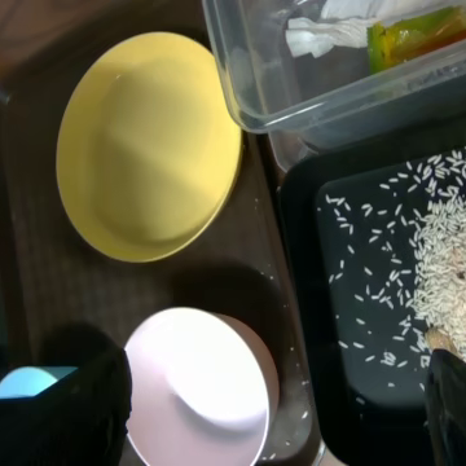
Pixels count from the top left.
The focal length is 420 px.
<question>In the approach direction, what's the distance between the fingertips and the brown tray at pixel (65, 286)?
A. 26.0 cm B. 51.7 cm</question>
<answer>A</answer>
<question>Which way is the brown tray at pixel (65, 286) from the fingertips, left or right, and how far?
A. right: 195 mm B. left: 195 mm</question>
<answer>B</answer>
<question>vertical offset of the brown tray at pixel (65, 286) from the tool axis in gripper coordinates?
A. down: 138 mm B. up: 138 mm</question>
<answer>A</answer>
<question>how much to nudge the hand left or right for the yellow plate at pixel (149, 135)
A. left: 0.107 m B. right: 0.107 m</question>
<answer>A</answer>
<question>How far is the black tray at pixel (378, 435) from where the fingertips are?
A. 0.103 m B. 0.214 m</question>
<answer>B</answer>
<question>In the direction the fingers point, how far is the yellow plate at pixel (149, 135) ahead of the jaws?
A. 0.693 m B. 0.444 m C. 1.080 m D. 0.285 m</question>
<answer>D</answer>
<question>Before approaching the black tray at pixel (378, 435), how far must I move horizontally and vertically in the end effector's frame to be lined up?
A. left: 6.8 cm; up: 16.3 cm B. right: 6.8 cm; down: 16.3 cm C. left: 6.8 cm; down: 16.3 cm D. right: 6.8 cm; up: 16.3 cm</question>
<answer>B</answer>
